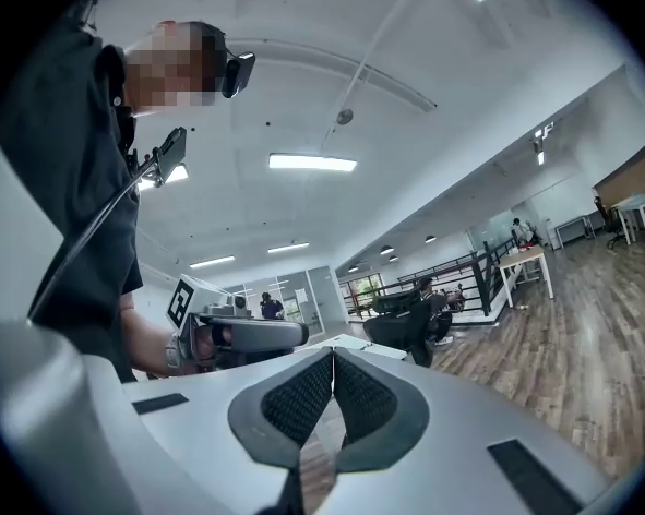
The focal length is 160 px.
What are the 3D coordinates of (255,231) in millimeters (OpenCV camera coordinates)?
(-1767, -686, 4228)

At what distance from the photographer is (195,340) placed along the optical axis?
0.157 m

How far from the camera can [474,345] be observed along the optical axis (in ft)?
4.383

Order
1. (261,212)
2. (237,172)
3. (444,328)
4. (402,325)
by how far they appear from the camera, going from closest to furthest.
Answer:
(402,325)
(444,328)
(237,172)
(261,212)

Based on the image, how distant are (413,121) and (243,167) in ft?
9.439

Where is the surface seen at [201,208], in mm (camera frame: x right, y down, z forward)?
(-2425, -985, 2867)

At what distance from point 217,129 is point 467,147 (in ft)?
10.898

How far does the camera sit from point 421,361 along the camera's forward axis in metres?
0.996

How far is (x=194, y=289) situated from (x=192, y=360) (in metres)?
0.083

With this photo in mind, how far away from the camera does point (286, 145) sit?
230.6cm

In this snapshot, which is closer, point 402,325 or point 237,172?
point 402,325

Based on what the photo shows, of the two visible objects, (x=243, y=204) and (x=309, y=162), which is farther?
(x=243, y=204)

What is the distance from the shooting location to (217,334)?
16.2 cm

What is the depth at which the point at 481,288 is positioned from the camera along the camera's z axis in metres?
1.714

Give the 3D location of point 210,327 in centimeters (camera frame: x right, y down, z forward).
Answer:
(-13.1, 8.0, 16.2)

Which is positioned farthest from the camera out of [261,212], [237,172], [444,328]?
[261,212]

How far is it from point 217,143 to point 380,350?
3013mm

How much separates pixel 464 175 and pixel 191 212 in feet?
15.348

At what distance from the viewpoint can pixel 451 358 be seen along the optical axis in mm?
1354

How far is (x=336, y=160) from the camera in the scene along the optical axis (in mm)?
1984

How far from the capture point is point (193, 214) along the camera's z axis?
290.3cm

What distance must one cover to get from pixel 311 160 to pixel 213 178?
1789mm

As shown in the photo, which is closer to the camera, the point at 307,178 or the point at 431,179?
the point at 431,179
